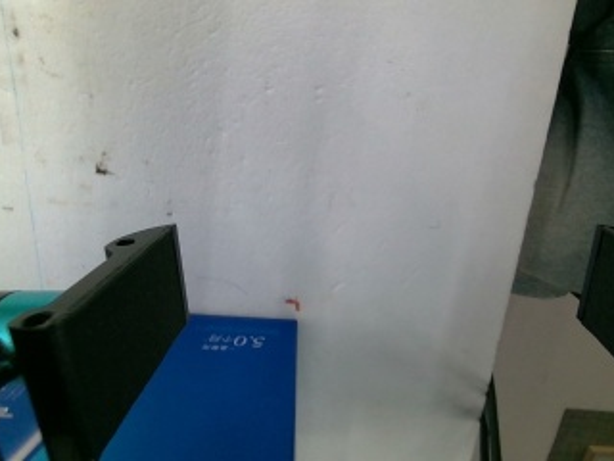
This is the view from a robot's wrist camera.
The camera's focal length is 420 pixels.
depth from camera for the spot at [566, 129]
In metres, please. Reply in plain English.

Relative to the camera, the spot at [566, 129] sits at a depth of 0.35 metres.

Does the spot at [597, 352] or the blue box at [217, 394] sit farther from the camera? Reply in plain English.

Of the pair the spot at [597, 352] and the blue box at [217, 394], the one farther out is the spot at [597, 352].

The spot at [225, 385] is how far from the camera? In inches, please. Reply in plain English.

Measured from the camera, the spot at [225, 385] is 8 inches away.

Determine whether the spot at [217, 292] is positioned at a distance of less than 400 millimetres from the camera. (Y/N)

Y

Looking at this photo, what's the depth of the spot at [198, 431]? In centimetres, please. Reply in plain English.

The spot at [198, 431] lies at roughly 18 centimetres from the camera.

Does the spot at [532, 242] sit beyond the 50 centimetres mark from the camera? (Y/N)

N

